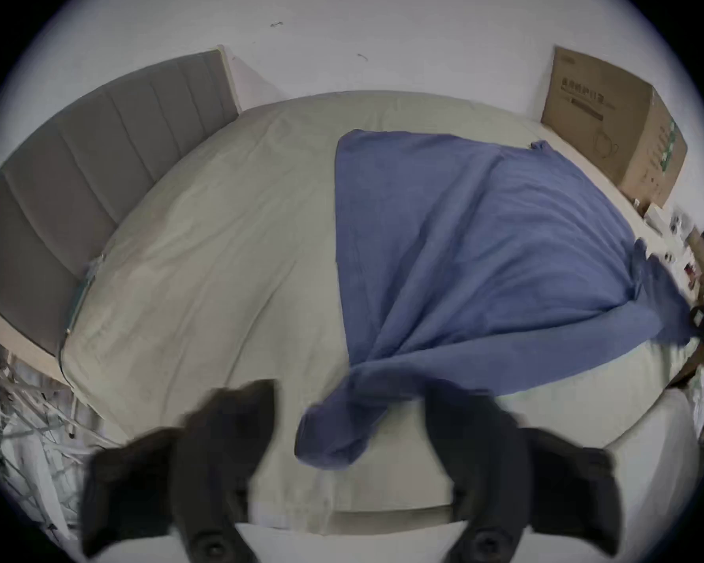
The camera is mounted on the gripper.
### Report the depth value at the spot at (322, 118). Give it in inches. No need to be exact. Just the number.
16

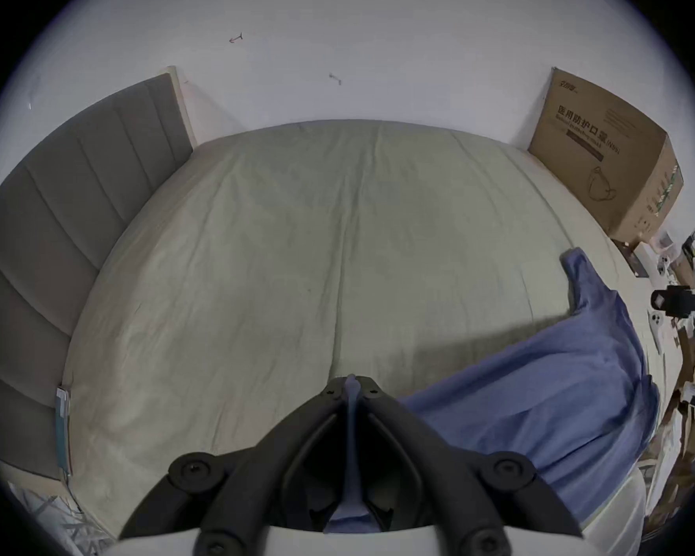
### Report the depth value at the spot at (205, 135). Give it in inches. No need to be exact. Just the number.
27

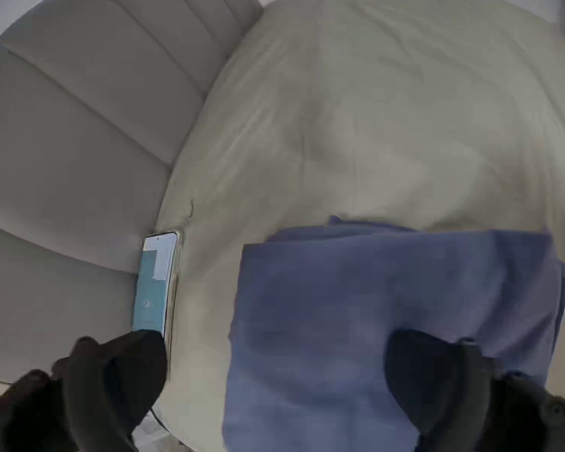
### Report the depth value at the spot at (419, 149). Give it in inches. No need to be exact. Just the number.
6

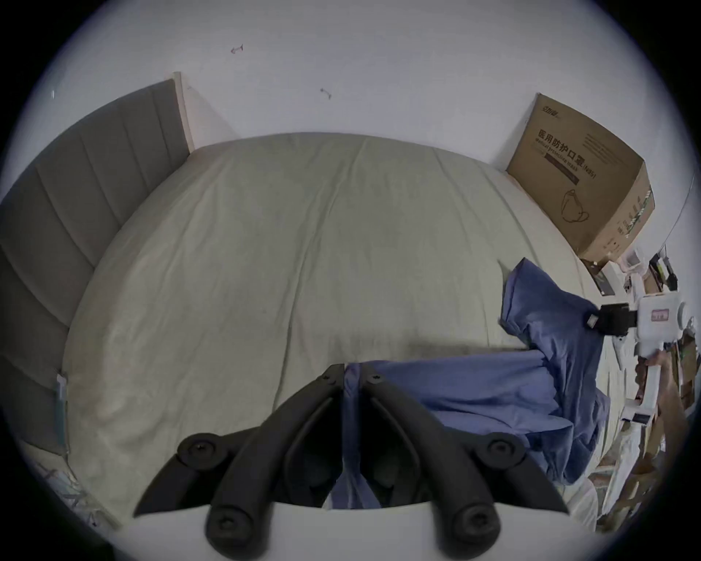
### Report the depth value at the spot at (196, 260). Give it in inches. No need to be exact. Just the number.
11

